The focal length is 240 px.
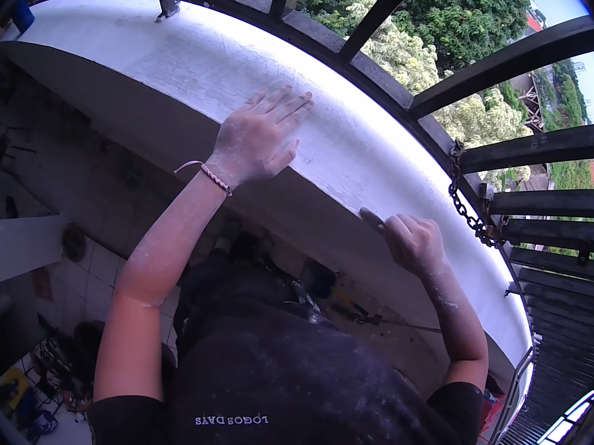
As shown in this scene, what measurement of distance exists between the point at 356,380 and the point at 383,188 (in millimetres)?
284

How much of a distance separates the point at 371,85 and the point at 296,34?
12.0 centimetres

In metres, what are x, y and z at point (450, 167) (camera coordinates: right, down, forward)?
(0.229, -0.082, 0.287)

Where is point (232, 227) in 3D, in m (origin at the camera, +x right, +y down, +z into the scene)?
(-0.385, 0.032, 1.358)

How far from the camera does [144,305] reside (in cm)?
23.2

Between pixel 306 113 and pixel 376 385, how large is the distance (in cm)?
35.2

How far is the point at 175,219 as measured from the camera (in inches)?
10.57

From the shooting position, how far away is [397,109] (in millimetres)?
269

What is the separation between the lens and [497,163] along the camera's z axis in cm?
22.2

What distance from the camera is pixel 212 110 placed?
0.29 m

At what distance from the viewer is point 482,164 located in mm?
245

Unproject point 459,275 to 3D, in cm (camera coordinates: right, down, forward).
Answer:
(37.3, 12.1, 43.5)

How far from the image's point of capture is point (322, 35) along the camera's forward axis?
0.749 feet

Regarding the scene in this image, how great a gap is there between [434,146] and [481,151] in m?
0.08

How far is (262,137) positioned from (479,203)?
14.27 inches

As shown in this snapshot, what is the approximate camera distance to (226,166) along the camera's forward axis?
0.932ft

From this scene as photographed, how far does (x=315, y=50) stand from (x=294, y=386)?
0.38 metres

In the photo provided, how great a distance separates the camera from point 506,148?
0.21 metres
